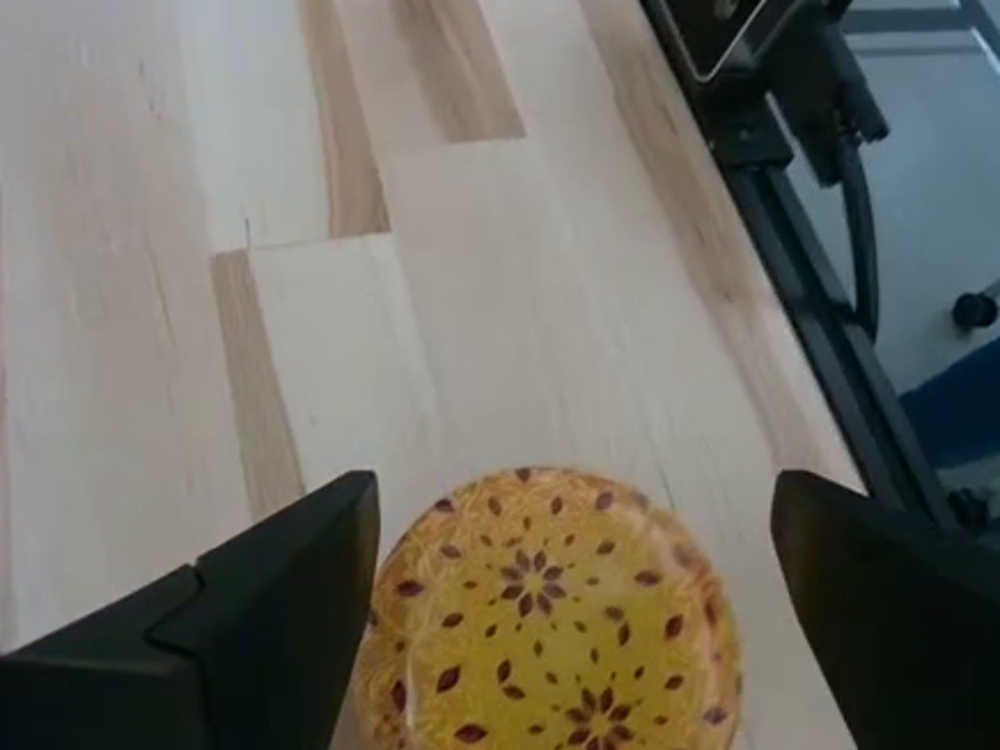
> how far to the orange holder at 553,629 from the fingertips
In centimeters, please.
2.1
